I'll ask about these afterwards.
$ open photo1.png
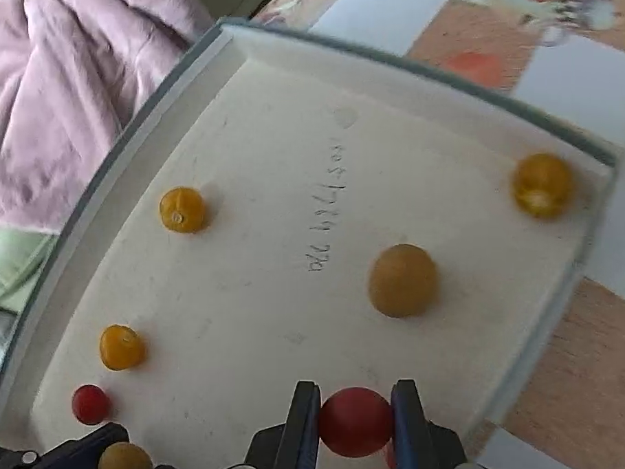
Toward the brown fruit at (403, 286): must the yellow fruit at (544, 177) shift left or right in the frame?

left

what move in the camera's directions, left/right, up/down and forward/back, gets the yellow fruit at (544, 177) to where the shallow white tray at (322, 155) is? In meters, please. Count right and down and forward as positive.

(-0.082, -0.021, 0.049)

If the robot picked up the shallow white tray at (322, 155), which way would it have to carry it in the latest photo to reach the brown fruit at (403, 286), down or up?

down

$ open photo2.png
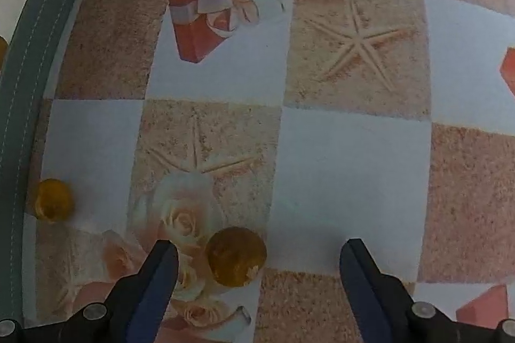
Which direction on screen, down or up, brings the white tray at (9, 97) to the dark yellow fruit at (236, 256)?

down

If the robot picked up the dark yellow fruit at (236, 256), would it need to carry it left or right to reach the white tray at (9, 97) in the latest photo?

left

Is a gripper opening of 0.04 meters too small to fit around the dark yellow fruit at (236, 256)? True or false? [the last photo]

false

